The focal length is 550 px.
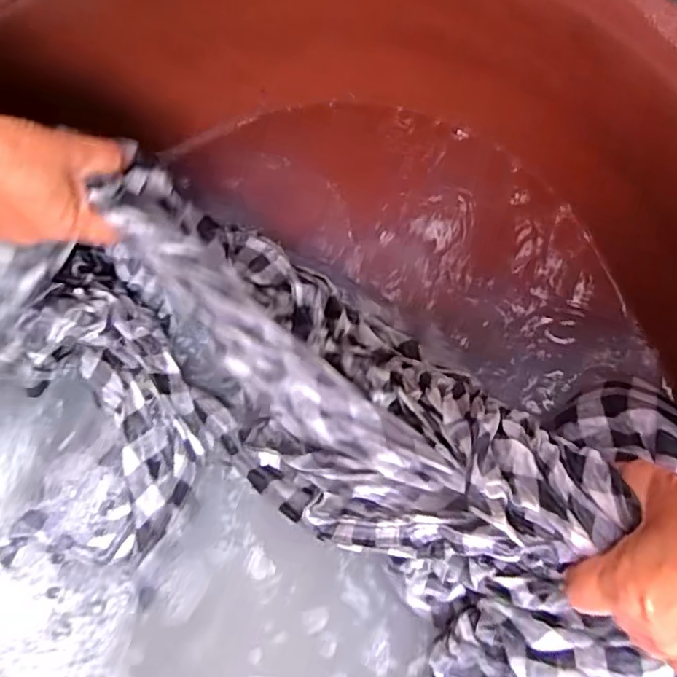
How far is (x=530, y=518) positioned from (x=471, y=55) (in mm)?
309

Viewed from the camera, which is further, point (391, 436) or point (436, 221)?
point (436, 221)

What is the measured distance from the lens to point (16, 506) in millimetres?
501

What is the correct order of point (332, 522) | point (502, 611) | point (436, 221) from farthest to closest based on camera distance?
point (436, 221)
point (332, 522)
point (502, 611)

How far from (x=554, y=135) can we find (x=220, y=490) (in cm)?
36.9

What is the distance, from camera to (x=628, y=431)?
1.093 feet

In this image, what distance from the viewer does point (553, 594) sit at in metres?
0.33

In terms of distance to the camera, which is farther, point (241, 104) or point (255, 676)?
point (241, 104)

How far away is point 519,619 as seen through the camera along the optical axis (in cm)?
34.0

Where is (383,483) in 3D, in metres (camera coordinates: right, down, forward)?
(0.035, 0.085, 0.375)

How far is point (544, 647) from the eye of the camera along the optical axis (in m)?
0.33

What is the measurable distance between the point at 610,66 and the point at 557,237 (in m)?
0.16

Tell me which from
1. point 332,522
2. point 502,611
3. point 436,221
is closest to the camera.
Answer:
point 502,611

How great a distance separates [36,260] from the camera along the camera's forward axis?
0.43 meters

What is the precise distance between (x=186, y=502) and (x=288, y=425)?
98 mm

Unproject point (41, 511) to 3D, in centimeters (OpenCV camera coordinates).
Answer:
(-20.1, 11.1, 48.1)

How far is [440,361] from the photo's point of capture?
42.7cm

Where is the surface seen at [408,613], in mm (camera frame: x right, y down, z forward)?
(56, 179, 424)

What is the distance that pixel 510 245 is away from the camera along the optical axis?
0.44m

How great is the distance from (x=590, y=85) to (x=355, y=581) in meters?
0.38

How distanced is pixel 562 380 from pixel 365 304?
16.7 cm

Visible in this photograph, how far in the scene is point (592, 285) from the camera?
1.367 feet

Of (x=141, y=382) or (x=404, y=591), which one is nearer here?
(x=404, y=591)
